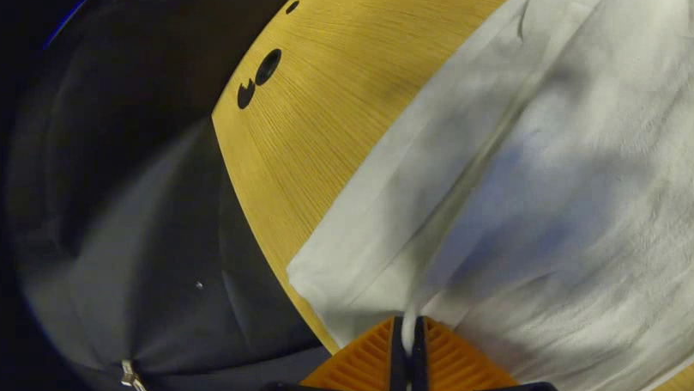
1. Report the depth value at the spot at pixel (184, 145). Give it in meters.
The depth is 0.425 m.
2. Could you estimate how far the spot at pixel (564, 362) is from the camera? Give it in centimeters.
About 7.0 cm from the camera.
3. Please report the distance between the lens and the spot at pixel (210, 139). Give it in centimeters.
The depth is 45.1 cm.
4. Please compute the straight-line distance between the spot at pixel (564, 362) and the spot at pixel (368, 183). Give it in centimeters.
Approximately 14.5 cm.
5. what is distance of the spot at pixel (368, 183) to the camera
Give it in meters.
Close to 0.150 m.
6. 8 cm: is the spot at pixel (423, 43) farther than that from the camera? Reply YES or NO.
YES
